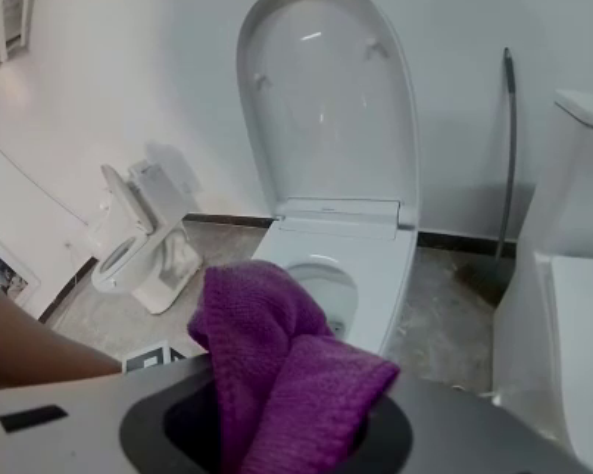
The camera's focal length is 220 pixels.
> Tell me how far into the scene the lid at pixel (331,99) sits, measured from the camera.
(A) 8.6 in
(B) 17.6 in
(B)
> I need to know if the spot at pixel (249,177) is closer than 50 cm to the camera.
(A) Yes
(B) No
(B)
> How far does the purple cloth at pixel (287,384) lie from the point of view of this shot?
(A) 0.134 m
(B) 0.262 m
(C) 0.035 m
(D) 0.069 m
(D)
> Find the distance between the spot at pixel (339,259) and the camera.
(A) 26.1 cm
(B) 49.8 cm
(B)
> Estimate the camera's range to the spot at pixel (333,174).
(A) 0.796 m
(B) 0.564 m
(B)
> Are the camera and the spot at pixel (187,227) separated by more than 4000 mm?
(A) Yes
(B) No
(B)
